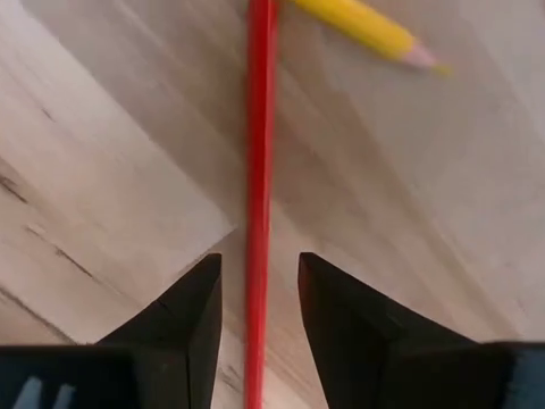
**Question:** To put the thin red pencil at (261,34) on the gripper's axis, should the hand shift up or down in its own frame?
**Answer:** To aim directly at the thin red pencil at (261,34), the end effector must shift, in its own frame, up.

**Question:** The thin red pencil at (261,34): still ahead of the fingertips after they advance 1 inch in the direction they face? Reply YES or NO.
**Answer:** NO

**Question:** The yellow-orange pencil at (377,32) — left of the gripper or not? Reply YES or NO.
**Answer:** NO

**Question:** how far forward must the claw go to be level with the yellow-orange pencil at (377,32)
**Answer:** Measured along the approach axis, the fingertips are short of the yellow-orange pencil at (377,32) by 0.8 centimetres.

